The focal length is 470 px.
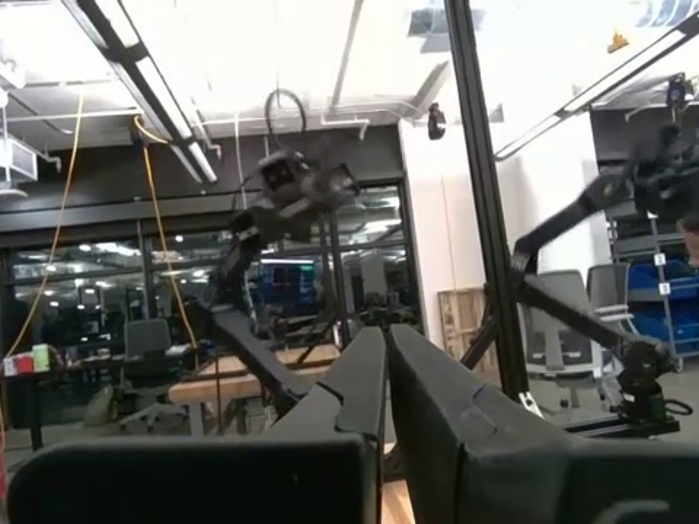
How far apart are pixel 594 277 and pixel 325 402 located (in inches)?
159.10

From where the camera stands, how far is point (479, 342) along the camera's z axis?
0.791m

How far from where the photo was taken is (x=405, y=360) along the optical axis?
0.281 feet

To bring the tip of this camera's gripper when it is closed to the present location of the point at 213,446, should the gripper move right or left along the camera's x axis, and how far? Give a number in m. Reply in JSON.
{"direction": "left", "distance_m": 0.020}

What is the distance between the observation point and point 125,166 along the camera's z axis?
16.354 ft

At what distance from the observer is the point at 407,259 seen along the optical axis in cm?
525.6

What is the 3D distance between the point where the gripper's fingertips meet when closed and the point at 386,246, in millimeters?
5158

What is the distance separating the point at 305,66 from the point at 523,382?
368.7 cm

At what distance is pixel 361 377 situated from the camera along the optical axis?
77mm

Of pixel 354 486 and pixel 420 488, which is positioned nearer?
pixel 354 486

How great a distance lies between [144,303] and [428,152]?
11.267 ft

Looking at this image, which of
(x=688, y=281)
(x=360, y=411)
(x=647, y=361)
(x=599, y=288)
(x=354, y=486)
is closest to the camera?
(x=354, y=486)

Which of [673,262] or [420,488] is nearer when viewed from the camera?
[420,488]

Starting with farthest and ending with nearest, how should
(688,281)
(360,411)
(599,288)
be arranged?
(688,281)
(599,288)
(360,411)

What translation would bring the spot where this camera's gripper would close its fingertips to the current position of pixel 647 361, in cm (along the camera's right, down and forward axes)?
(50.7, 15.3, 70.3)

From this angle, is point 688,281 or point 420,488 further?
point 688,281

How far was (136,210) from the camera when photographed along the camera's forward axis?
4943 millimetres

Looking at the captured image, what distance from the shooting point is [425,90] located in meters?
4.596

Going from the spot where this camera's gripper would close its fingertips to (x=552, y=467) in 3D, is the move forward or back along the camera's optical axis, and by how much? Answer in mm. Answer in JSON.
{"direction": "back", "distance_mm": 70}

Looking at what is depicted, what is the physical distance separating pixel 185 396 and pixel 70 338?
11.025 ft

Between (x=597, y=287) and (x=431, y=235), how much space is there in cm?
192.8

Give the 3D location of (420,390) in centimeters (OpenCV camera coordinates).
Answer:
(1.1, 2.1, 7.6)

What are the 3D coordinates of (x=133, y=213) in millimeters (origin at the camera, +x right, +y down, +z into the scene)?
(-2278, -513, 4937)

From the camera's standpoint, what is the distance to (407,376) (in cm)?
8.4

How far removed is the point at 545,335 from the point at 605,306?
0.768m

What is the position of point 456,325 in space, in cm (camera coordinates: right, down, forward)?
(118.9, 70.6, 525.6)

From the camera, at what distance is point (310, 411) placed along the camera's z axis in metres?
0.066
